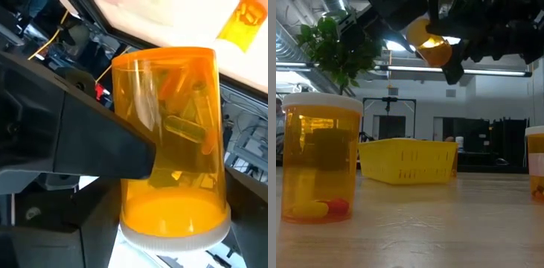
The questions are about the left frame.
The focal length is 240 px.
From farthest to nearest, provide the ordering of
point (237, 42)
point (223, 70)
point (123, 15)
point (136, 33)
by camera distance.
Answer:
point (136, 33) > point (123, 15) > point (223, 70) > point (237, 42)

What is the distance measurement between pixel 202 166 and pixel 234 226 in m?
0.03

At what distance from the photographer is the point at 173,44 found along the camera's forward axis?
494 millimetres

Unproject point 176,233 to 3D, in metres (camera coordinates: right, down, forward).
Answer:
(0.014, 0.033, 0.078)

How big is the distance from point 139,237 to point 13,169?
5.0 centimetres

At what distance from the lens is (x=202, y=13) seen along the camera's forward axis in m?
0.34

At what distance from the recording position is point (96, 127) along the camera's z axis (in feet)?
0.25

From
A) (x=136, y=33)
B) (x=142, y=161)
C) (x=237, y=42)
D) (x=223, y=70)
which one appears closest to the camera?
(x=142, y=161)

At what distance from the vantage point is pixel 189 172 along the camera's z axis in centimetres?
7.9

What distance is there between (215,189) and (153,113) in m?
0.03

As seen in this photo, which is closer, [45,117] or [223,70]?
[45,117]

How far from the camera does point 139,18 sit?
0.48 m

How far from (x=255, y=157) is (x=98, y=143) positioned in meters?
2.94

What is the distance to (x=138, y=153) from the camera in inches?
2.89

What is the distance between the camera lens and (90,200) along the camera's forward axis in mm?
75

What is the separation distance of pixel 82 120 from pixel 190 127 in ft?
0.12

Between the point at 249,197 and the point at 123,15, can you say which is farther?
the point at 123,15

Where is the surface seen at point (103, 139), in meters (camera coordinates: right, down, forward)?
(-0.009, 0.002, 0.075)

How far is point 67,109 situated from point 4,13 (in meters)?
1.00

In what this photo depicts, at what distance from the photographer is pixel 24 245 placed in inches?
1.55

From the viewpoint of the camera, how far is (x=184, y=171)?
7.9 centimetres

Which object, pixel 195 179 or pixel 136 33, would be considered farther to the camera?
pixel 136 33

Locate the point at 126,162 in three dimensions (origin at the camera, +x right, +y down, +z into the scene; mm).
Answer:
(-2, 9, 74)
